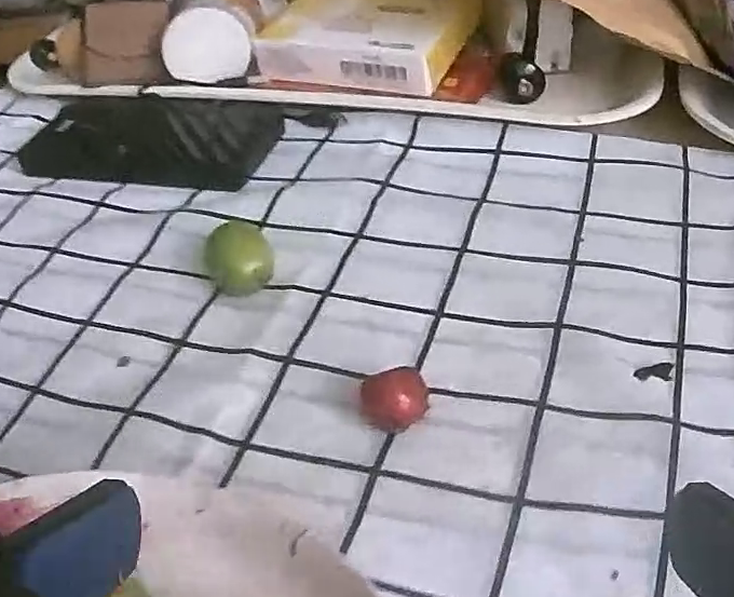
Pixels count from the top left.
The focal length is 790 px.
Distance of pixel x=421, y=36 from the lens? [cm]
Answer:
42.9 cm
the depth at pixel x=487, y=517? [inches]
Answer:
9.3 in
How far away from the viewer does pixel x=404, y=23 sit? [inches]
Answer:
17.4 in
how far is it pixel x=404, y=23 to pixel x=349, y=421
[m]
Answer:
0.262 m
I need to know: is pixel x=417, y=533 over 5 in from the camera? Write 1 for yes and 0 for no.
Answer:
1
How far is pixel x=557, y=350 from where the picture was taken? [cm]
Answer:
28.6 cm
